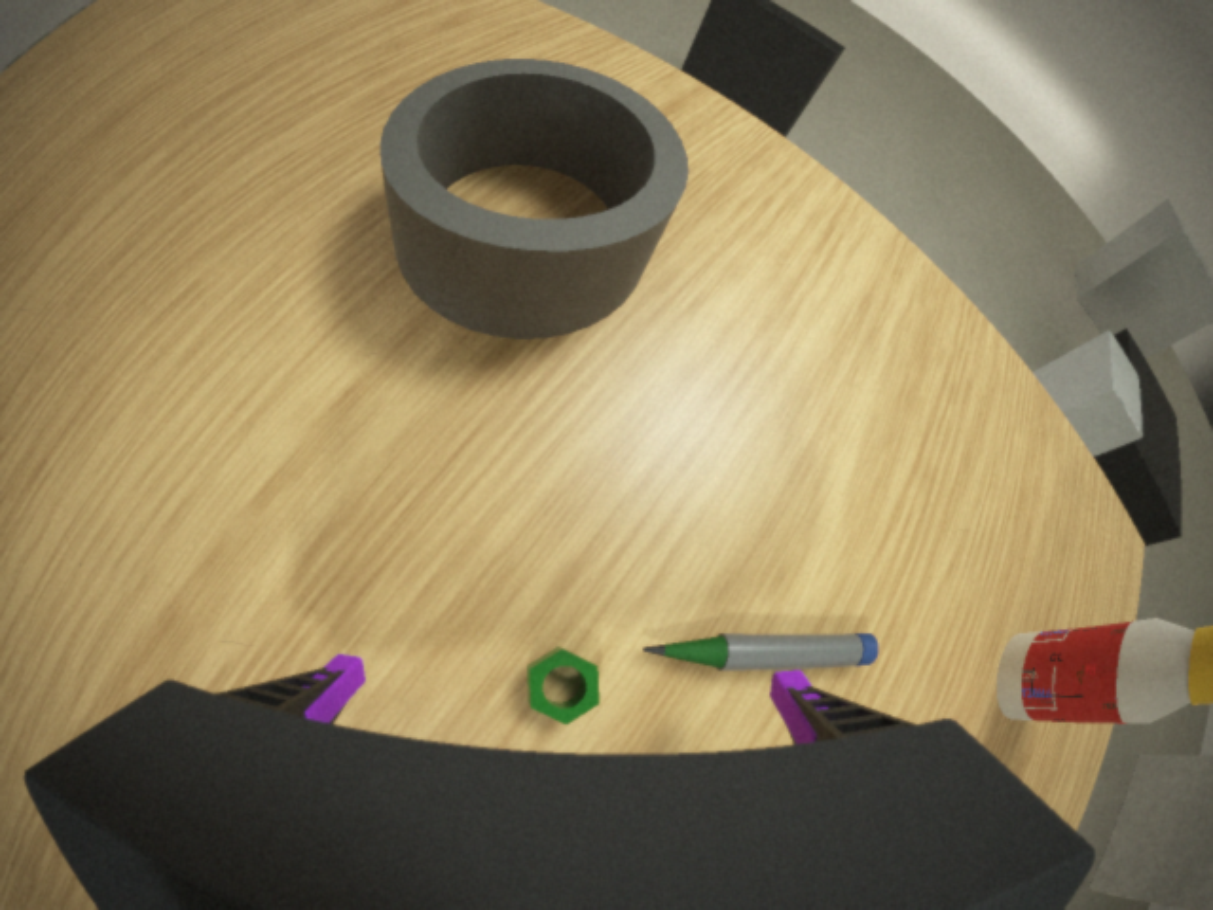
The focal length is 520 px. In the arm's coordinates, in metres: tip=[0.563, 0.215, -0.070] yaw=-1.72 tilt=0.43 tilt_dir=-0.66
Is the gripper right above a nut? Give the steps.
Nut: at (573, 704)
Spot straight below the gripper: (548, 675)
Error right in the image ≈ 0.006 m
Error up in the image ≈ -0.007 m
Image right, in the arm's axes = (cos(yaw), sin(yaw)) = (cos(-1.72), sin(-1.72)) = (-0.149, -0.989)
Image up, in the arm's axes = (-sin(yaw), cos(yaw)) = (0.989, -0.149)
Move = error right · image right + error up · image up = 0.006 · (-0.149, -0.989) + (-0.007) · (0.989, -0.149) = (-0.008, -0.005) m
New position = tip + move = (0.563, 0.215) + (-0.008, -0.005) = (0.555, 0.210) m
Length of the move = √((-0.008)² + (-0.005)²) = 0.009 m
Lined up (within 0.02 m)? 0.009 < 0.02, so yes
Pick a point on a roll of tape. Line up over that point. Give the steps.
Roll of tape: at (516, 254)
Spot straight below the gripper: (548, 675)
Error right in the image ≈ -0.020 m
Error up in the image ≈ 0.107 m
Image right, in the arm's axes = (cos(yaw), sin(yaw)) = (cos(-1.72), sin(-1.72)) = (-0.149, -0.989)
Image up, in the arm's axes = (-sin(yaw), cos(yaw)) = (0.989, -0.149)
Move = error right · image right + error up · image up = -0.020 · (-0.149, -0.989) + 0.107 · (0.989, -0.149) = (0.109, 0.004) m
New position = tip + move = (0.563, 0.215) + (0.109, 0.004) = (0.672, 0.219) m
Length of the move = √(0.109² + 0.004²) = 0.109 m
Lined up before moving (within 0.02 m)? 0.109 ≥ 0.02, so no
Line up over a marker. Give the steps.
Marker: at (774, 651)
Spot straight below the gripper: (548, 675)
Error right in the image ≈ 0.068 m
Error up in the image ≈ 0.007 m
Image right, in the arm's axes = (cos(yaw), sin(yaw)) = (cos(-1.72), sin(-1.72)) = (-0.149, -0.989)
Image up, in the arm's axes = (-sin(yaw), cos(yaw)) = (0.989, -0.149)
Move = error right · image right + error up · image up = 0.068 · (-0.149, -0.989) + 0.007 · (0.989, -0.149) = (-0.003, -0.068) m
New position = tip + move = (0.563, 0.215) + (-0.003, -0.068) = (0.560, 0.147) m
Length of the move = √((-0.003)² + (-0.068)²) = 0.068 m
Lined up before moving (within 0.02 m)? 0.068 ≥ 0.02, so no
